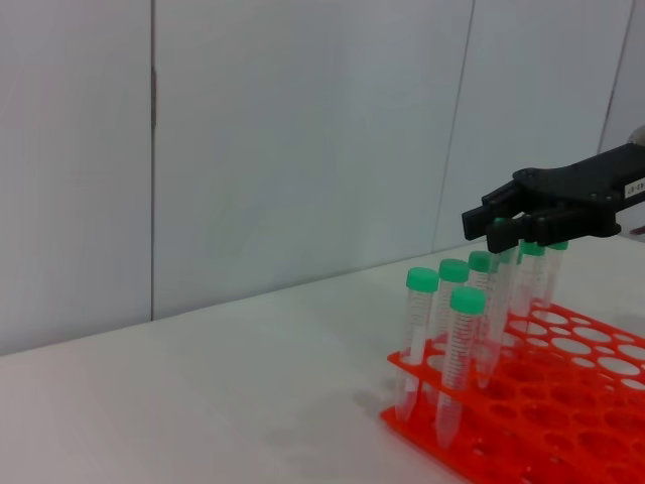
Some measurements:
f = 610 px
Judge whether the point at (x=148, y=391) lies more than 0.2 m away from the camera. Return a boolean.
True

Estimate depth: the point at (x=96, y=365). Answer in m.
0.481

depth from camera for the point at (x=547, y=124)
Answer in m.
0.885

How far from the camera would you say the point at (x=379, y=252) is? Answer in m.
0.746

